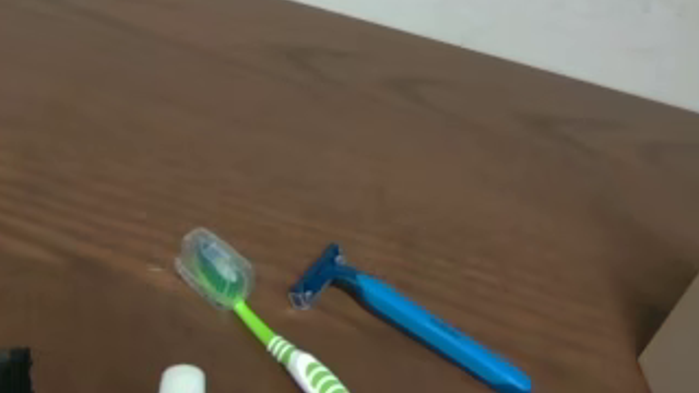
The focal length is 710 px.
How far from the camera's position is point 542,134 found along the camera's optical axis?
532 millimetres

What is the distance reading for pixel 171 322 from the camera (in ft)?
1.02

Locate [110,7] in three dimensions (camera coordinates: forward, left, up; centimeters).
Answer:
(51.3, 17.6, 13.9)

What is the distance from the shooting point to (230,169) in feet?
1.32

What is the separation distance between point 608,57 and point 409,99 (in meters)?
0.21

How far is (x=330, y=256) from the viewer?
35.0cm

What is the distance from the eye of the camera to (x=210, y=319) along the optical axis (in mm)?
316

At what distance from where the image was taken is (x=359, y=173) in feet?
1.41

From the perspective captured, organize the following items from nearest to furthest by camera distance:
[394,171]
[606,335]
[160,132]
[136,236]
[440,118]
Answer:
[136,236]
[606,335]
[160,132]
[394,171]
[440,118]

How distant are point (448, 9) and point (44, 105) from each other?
343mm

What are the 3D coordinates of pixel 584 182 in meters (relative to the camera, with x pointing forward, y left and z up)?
(0.493, -0.164, 0.011)

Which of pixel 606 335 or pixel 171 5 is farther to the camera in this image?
pixel 171 5

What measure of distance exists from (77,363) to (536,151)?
0.34 metres

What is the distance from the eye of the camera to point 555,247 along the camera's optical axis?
42.4 cm

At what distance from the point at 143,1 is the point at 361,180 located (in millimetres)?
240

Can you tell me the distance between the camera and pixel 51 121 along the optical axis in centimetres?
39.4

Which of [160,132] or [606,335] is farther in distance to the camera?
[160,132]

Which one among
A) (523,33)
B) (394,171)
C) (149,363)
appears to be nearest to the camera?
(149,363)

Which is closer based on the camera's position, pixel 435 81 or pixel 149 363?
pixel 149 363

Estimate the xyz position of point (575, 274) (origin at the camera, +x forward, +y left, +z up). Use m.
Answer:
(0.408, -0.129, -0.043)

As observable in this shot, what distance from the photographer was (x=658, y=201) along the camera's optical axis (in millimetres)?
498

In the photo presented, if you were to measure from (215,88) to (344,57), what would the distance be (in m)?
0.12

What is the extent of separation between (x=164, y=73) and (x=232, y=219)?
0.474 feet
